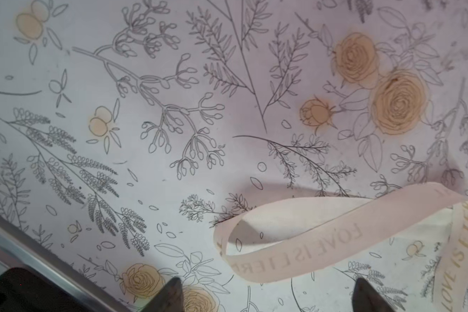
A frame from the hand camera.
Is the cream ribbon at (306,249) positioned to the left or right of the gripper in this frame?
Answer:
Right
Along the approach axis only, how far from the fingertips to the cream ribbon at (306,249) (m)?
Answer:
0.059 metres
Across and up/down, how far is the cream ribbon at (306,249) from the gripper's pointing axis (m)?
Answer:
Right by 0.028 metres; down by 0.042 metres
